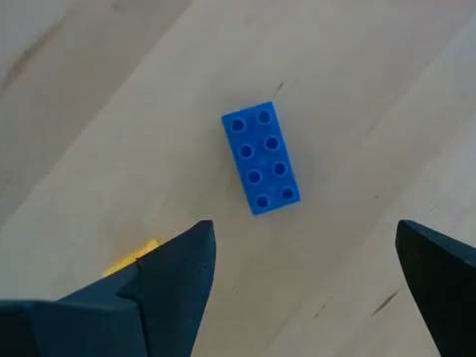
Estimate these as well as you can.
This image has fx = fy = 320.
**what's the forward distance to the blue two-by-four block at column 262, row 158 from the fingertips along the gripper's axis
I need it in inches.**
3.6 in

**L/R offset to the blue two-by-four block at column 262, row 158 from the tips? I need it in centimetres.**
Left by 1.8 cm

